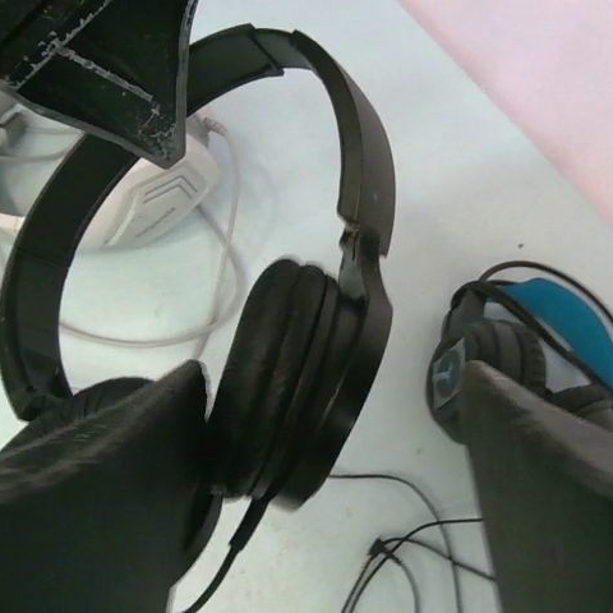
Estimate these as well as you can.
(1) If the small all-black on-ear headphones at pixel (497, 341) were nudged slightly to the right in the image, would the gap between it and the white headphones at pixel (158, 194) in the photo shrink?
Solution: no
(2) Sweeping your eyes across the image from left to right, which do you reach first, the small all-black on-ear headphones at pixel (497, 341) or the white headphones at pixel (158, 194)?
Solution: the white headphones
